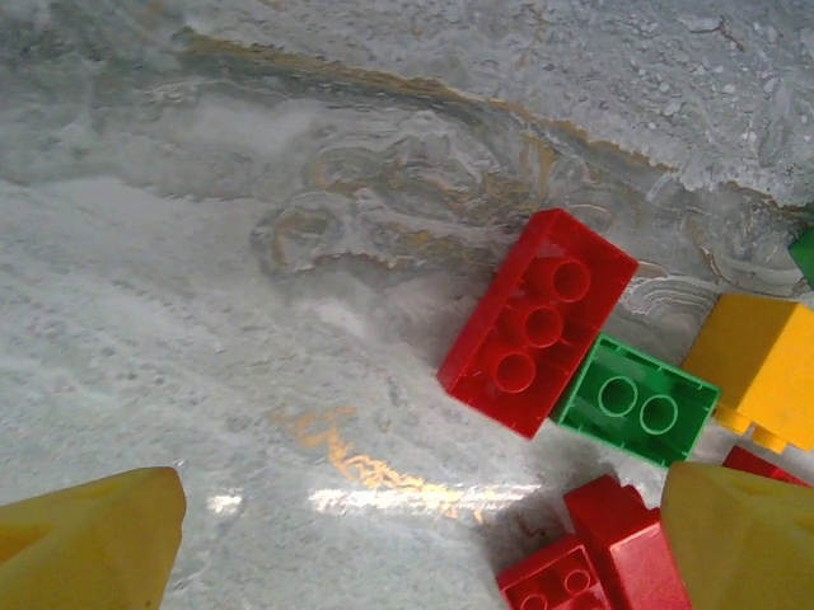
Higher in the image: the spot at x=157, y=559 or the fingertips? In the image, the fingertips appear higher than the spot at x=157, y=559.
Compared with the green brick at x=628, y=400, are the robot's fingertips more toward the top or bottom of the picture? The robot's fingertips are nearer the bottom of the picture than the green brick at x=628, y=400.
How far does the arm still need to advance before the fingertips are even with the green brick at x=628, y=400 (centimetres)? Approx. 6 centimetres.
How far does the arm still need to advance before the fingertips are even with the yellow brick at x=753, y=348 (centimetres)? Approx. 7 centimetres.
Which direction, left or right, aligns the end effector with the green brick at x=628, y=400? It's right for the green brick at x=628, y=400.
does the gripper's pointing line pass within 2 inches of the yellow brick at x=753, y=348 No
